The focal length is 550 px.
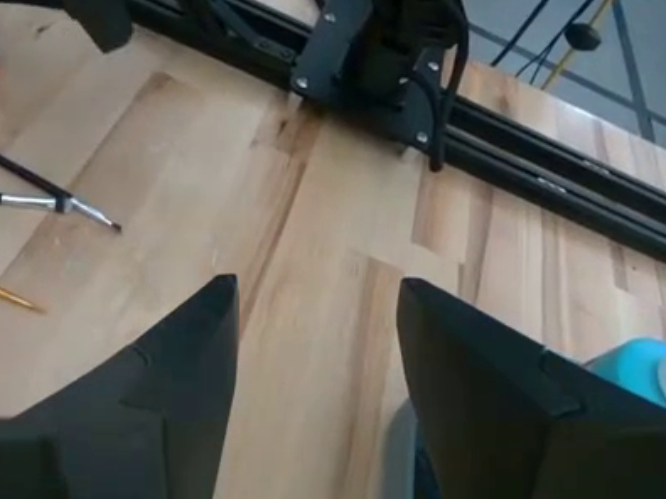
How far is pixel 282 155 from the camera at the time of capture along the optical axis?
16.38 inches

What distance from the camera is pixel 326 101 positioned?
433 mm

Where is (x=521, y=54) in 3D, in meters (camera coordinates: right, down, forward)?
(0.841, -0.878, 2.538)

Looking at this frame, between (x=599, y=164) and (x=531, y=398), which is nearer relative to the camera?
(x=531, y=398)

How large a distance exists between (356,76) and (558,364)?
401 millimetres

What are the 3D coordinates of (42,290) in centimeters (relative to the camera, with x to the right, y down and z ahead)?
(-16.2, 2.3, 28.9)

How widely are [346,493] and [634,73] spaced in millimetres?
3116

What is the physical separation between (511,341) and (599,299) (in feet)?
1.405

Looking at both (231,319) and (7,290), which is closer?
(231,319)

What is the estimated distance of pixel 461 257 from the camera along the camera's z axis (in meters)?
0.429

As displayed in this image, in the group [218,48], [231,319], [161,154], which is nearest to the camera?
[231,319]

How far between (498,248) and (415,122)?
12.2 centimetres

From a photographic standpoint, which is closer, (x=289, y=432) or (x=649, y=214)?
(x=289, y=432)

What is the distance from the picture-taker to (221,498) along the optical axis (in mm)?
270

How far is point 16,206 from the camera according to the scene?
0.309m

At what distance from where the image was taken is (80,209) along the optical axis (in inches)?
12.72

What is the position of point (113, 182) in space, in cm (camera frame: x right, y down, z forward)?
(-14.4, -4.4, 34.4)

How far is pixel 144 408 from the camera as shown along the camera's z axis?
0.058m

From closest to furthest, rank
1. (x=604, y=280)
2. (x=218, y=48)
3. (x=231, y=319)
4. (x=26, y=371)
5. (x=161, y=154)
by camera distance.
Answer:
(x=231, y=319) < (x=26, y=371) < (x=161, y=154) < (x=218, y=48) < (x=604, y=280)

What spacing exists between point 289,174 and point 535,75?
236.4cm

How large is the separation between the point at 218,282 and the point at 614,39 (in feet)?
11.287

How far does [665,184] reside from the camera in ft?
1.950

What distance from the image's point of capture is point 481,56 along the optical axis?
2396mm
